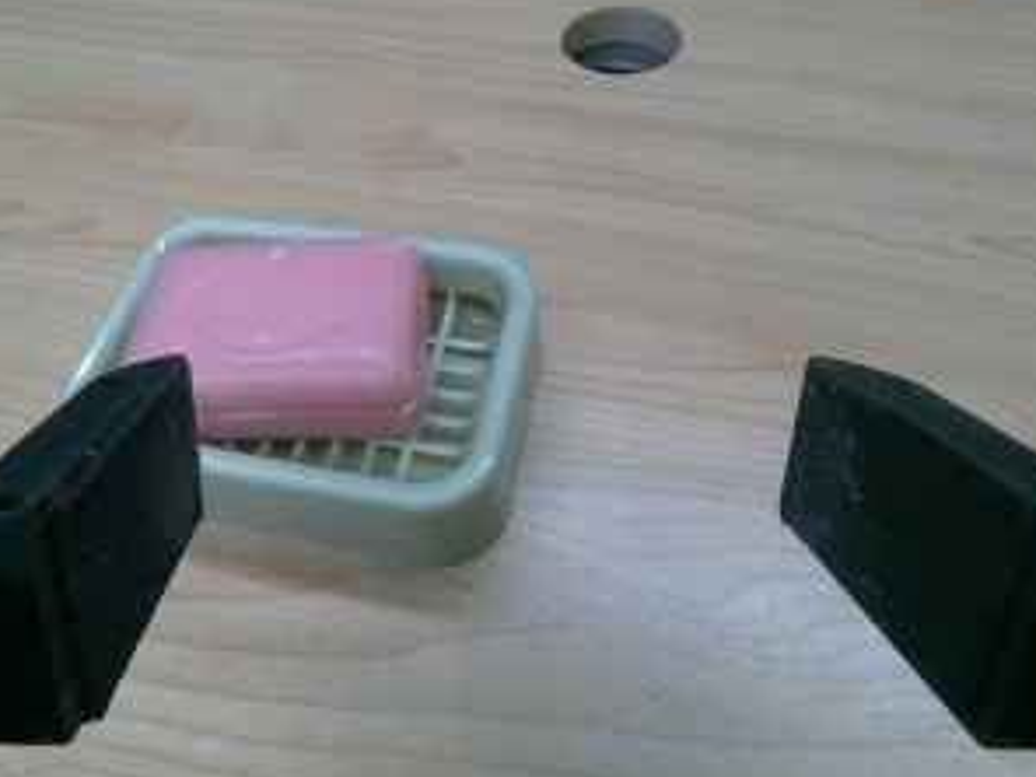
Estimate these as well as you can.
Q1. gripper aperture needed for the pink soap bar?
A1. 5.3 cm.

Q2. How far does the pink soap bar extend at its longest?
A2. 7.7 cm.

Q3. What's the range from the camera to the soap dish?
A3. 17.7 cm.

